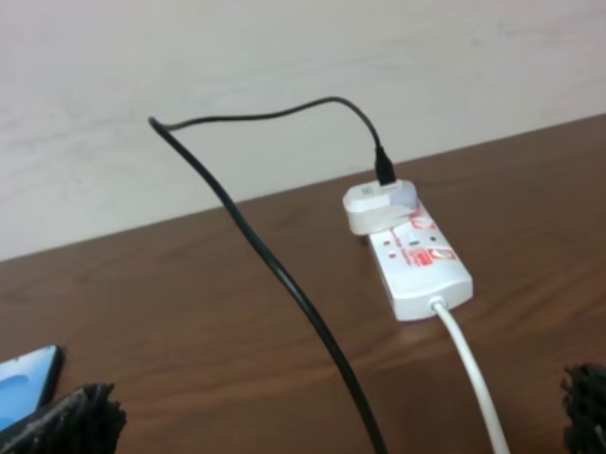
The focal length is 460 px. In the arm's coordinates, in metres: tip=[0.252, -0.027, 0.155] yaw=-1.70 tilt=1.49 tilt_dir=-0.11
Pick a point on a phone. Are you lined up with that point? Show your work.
Phone: at (12, 388)
Spot straight below the gripper: below the image
Error right in the image ≈ -0.294 m
Error up in the image ≈ 0.200 m
Image right, in the arm's axes = (cos(yaw), sin(yaw)) = (cos(-1.70), sin(-1.70)) = (-0.129, -0.992)
Image up, in the arm's axes = (-sin(yaw), cos(yaw)) = (0.992, -0.129)
Move = error right × image right + error up × image up = -0.294 × (-0.129, -0.992) + 0.200 × (0.992, -0.129) = (0.236, 0.266) m
New position = tip + move = (0.252, -0.027) + (0.236, 0.266) = (0.488, 0.239) m
Length of the move = √(0.236² + 0.266²) = 0.356 m
Lined up (within 0.02 m)? 0.356 ≥ 0.02, so no
